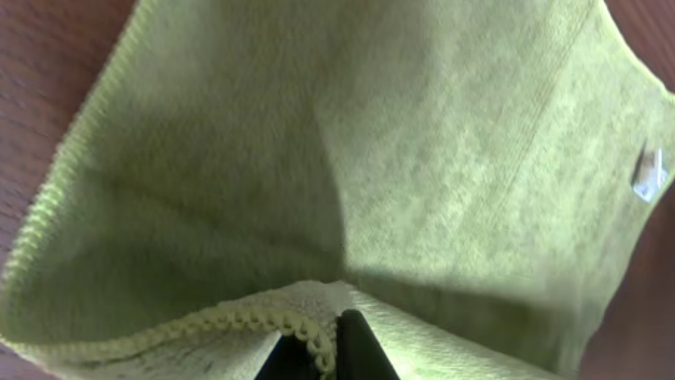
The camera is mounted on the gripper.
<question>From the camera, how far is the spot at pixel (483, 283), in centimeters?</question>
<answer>23.0 centimeters.</answer>
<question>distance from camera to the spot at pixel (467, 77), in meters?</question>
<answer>0.193 meters.</answer>
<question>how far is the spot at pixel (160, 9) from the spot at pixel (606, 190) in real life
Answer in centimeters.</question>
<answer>25.2 centimeters.</answer>
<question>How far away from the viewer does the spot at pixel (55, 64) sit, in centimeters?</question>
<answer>11.7 centimeters.</answer>
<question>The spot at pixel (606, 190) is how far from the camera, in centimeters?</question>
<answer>27.3 centimeters.</answer>
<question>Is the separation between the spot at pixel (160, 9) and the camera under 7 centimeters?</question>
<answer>Nope.</answer>
